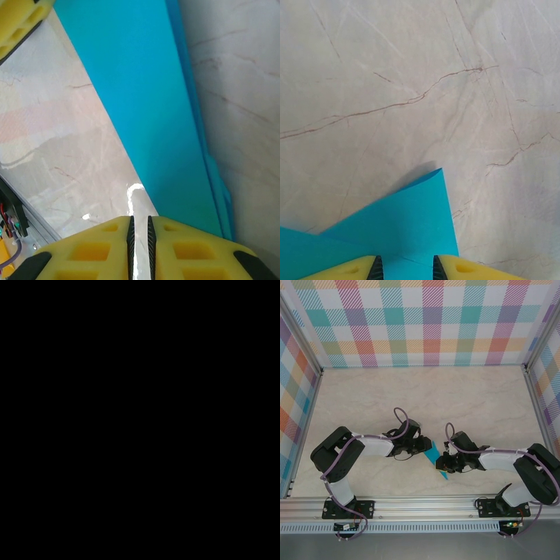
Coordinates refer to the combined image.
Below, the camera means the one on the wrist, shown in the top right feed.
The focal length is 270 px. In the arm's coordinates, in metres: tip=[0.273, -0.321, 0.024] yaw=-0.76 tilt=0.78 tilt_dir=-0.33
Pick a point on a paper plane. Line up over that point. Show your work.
Paper plane: pixel (394, 221)
Going straight down, the gripper lands at: (394, 261)
Offset right in the image ~ 0.000 m
Offset up in the image ~ 0.015 m
Image right, in the arm's axes = (cos(yaw), sin(yaw)) = (cos(-0.76), sin(-0.76)) = (0.725, -0.689)
Image up, in the arm's axes = (-sin(yaw), cos(yaw)) = (0.689, 0.725)
Move = offset right * image right + offset up * image up = 0.000 * (0.725, -0.689) + 0.015 * (0.689, 0.725) = (0.010, 0.011) m
Target = tip + move = (0.273, -0.321) + (0.010, 0.011) = (0.283, -0.310) m
Distance to move = sqrt(0.010**2 + 0.011**2) = 0.015 m
Already lined up (within 0.02 m)? 0.015 < 0.02, so yes
